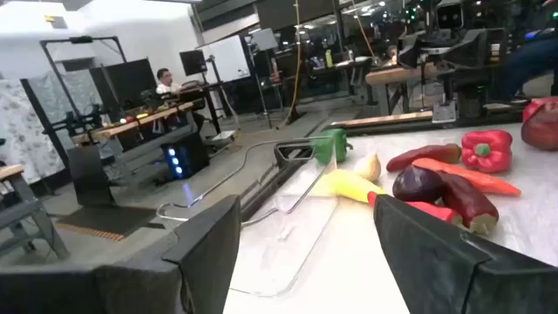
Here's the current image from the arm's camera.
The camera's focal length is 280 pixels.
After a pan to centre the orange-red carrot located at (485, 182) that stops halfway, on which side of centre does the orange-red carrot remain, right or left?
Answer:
right
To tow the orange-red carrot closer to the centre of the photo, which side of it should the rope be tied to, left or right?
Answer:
left
